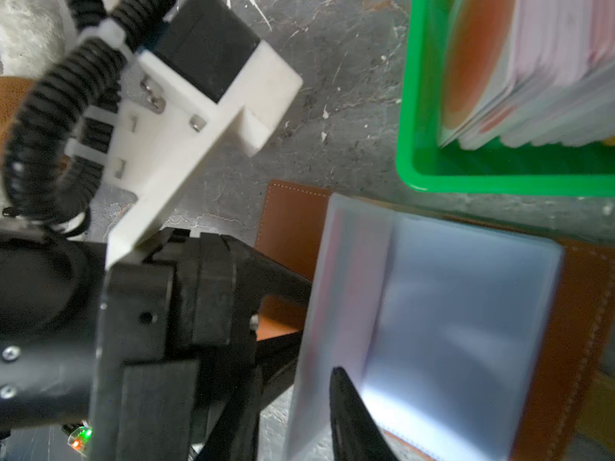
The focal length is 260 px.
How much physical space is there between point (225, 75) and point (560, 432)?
0.549ft

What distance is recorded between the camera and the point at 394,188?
0.14m

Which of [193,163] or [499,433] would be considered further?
[499,433]

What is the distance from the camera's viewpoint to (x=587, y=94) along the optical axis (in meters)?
0.07

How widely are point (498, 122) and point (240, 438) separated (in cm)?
12.0

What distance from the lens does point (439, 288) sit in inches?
4.56

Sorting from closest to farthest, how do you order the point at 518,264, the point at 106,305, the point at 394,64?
the point at 106,305 < the point at 518,264 < the point at 394,64

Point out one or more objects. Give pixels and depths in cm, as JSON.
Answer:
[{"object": "rectangular bright green plastic tray", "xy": [502, 183], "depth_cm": 8.2}]

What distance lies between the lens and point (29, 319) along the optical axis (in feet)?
0.22

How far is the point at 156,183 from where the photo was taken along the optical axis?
7.8cm

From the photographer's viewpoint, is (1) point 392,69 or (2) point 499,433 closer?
(2) point 499,433

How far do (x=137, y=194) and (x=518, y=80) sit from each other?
0.12m

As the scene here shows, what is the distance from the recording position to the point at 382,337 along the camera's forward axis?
0.13 meters

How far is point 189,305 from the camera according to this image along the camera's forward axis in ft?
0.20

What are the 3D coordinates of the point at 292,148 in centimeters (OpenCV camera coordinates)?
(-1.0, -5.1, 16.9)

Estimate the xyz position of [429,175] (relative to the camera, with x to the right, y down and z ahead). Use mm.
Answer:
(44, -19, 97)

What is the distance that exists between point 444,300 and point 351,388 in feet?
0.20

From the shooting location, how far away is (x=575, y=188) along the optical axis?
75mm
